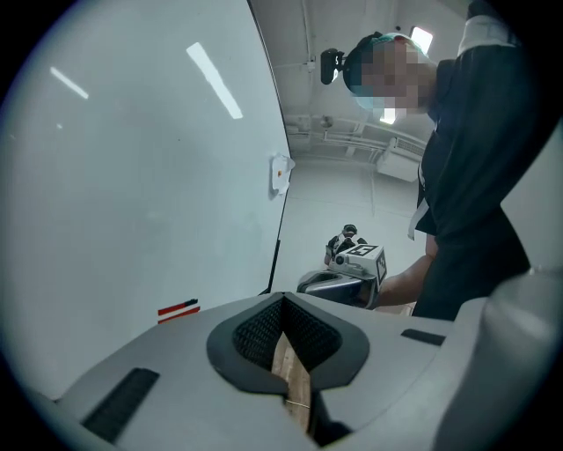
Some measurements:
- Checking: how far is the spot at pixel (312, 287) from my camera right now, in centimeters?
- Around 16.3 cm.
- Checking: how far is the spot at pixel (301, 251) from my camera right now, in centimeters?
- Around 218.8 cm.
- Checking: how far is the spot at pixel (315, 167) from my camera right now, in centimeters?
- Around 256.2 cm.
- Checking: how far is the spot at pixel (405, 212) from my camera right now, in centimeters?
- Around 207.0 cm.
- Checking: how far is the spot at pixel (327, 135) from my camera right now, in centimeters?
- Around 202.9 cm.
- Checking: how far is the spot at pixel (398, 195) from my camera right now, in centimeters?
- Around 216.4 cm.
